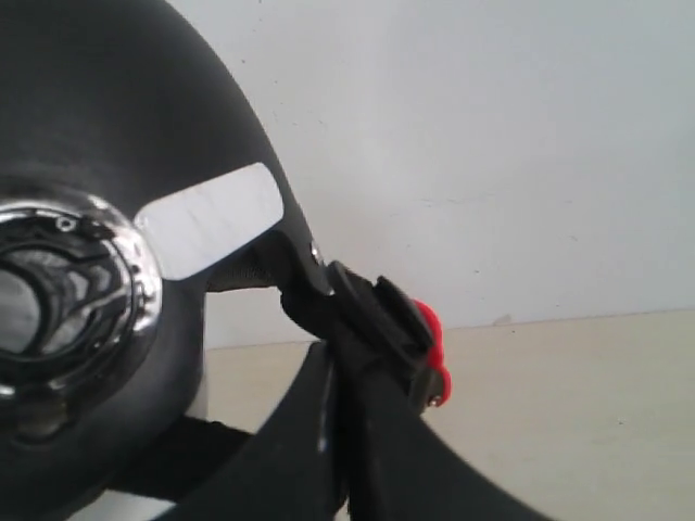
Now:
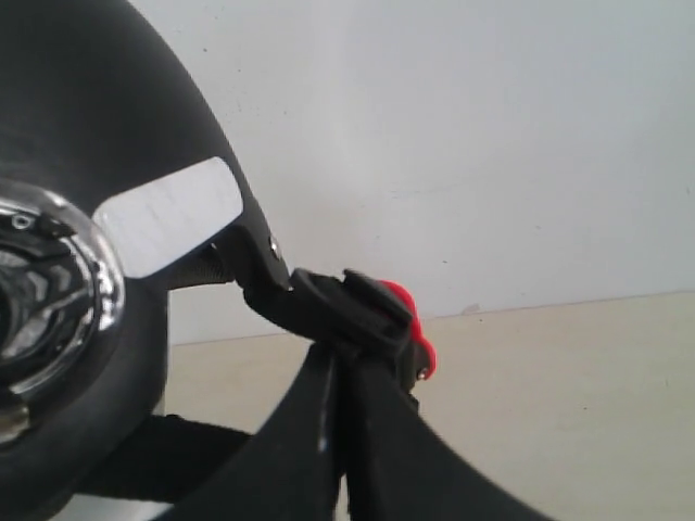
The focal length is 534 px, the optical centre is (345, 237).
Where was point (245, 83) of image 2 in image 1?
[283, 94]
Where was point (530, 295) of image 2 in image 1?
[565, 308]
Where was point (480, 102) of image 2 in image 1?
[515, 113]
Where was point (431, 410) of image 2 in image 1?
[462, 421]
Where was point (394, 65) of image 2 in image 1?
[429, 76]
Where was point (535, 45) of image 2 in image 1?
[572, 55]
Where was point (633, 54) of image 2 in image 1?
[673, 65]
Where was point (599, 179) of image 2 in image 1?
[638, 191]
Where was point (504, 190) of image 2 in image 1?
[539, 201]
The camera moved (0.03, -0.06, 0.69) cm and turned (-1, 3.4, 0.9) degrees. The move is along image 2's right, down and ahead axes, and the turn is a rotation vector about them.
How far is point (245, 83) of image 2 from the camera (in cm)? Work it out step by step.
In image 1: (283, 94)
Lens distortion: small
Without the rotation = (283, 94) rotated by (1, -3.4, -0.9) degrees = (248, 84)
Shift in x = 248 − 245 = 3 px, too small to triangulate
Depth ≈ 52.6 cm
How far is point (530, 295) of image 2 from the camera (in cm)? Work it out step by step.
In image 1: (565, 308)
Lens distortion: small
Without the rotation = (565, 308) rotated by (1, -3.4, -0.9) degrees = (529, 294)
Shift in x = 529 − 530 = -1 px, too small to triangulate
Depth ≈ 56.4 cm
